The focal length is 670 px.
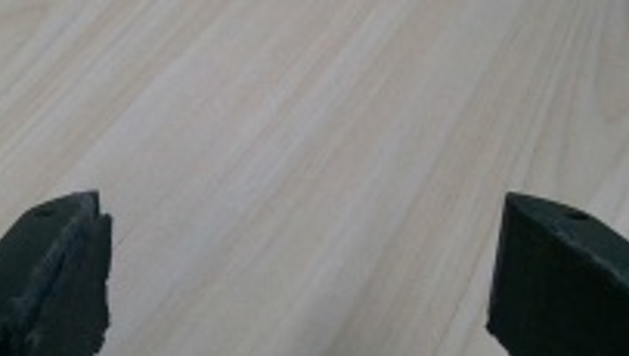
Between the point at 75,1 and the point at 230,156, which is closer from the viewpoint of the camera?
the point at 230,156

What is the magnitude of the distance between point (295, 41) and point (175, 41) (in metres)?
0.038

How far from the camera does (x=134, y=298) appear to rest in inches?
6.19

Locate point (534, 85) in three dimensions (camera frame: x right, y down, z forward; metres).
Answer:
(0.067, -0.028, 0.215)

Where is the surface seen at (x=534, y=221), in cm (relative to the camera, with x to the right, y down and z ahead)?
(2.9, 0.6, 9.5)

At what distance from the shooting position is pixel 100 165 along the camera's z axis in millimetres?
178

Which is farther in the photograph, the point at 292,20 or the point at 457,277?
the point at 292,20

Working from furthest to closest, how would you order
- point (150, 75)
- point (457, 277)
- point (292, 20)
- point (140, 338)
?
point (292, 20) → point (150, 75) → point (457, 277) → point (140, 338)

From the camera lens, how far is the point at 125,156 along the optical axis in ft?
0.592

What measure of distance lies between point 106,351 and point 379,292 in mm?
67

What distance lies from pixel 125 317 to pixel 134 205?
31 mm

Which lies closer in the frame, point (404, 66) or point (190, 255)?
point (190, 255)

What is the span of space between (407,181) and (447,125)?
25 mm

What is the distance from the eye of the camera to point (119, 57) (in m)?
0.201

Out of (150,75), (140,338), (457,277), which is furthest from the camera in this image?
(150,75)

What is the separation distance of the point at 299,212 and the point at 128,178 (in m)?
0.047

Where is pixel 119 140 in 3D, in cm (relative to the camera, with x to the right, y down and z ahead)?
(-5.5, -1.0, 18.3)

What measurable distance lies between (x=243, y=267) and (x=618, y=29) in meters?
0.153

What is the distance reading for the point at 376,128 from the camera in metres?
0.197

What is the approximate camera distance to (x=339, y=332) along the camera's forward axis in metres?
0.160

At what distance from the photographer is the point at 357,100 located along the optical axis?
202mm

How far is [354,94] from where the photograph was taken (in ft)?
0.669

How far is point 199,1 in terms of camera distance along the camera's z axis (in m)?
0.219
